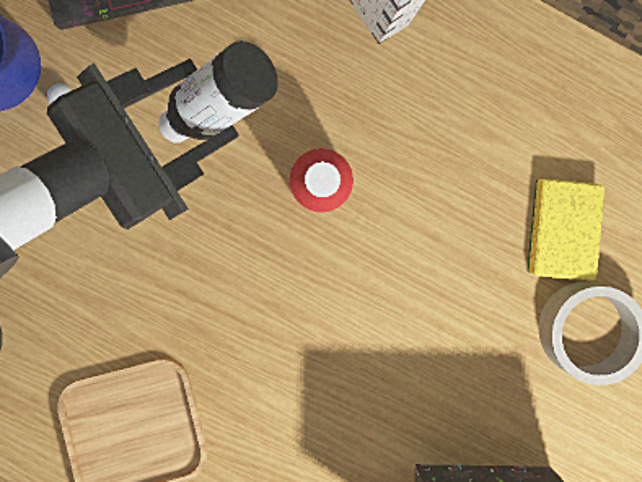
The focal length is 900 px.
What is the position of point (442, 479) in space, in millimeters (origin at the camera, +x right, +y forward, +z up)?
(115, 860, -225)

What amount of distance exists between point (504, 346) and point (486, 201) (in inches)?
5.78

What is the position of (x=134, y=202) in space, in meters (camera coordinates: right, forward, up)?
(-0.135, 0.652, 0.028)

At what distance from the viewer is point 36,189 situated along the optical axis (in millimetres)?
595

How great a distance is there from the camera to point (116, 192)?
650 mm

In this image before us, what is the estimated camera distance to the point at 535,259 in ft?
2.863

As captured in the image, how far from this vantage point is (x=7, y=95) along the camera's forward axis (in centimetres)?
82.6

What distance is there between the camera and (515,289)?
901 mm

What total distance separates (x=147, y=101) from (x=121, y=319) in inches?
8.50

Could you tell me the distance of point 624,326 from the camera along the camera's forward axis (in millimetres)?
896

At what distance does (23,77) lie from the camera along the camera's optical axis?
832mm

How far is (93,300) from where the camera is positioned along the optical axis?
2.918 ft
